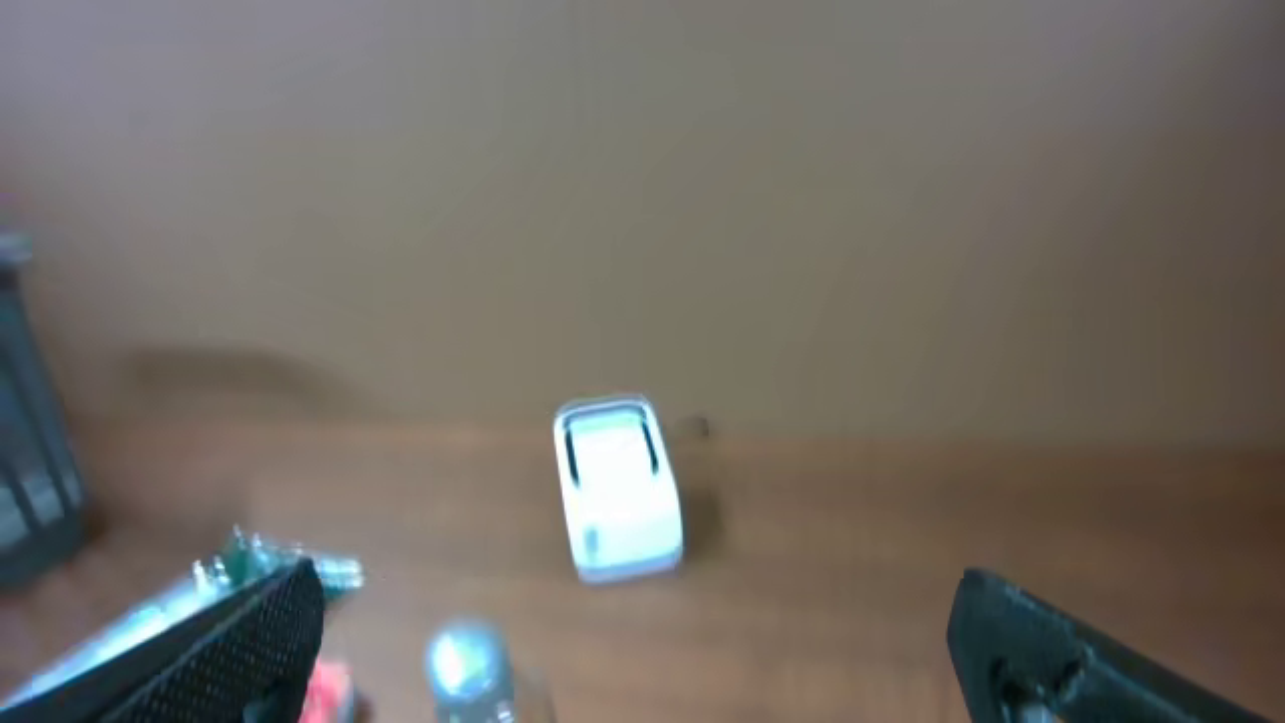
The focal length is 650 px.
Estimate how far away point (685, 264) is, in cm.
63.8
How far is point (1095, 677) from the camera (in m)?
0.066
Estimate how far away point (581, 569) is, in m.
0.511
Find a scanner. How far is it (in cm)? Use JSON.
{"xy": [617, 489], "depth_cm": 51.5}
